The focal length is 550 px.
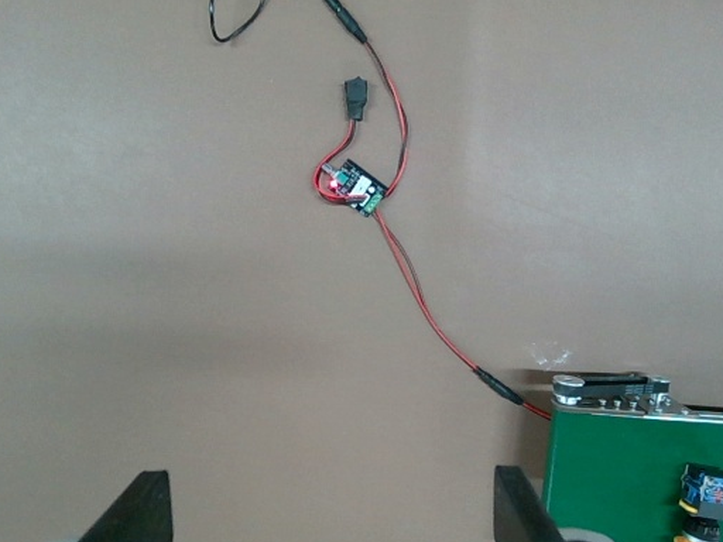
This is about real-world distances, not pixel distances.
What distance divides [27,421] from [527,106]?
23.47 inches

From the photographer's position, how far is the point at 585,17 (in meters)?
0.518

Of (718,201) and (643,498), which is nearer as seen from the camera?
(643,498)

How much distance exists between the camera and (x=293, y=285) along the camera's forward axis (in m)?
0.548

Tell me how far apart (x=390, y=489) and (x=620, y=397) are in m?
0.249

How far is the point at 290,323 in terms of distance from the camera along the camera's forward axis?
1.814ft

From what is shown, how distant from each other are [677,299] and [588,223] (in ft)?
0.404

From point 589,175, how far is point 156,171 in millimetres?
425

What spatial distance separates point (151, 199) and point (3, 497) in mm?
352

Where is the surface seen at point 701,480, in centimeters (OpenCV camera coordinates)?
(30.5, 18.8, 48.1)

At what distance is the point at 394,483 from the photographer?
1.876 feet

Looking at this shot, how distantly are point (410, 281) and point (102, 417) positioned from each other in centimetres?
34.5

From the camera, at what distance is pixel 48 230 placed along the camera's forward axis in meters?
0.541

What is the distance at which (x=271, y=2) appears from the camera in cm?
51.8

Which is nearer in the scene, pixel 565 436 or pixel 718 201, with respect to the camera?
pixel 565 436

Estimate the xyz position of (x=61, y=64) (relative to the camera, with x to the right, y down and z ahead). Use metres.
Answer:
(-0.286, -0.197, 0.524)

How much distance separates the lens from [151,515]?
13.7cm

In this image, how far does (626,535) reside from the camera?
0.504 metres

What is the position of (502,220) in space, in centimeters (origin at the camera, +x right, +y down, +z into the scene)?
(13.9, -5.0, 54.1)

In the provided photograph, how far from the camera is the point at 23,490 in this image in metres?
0.572
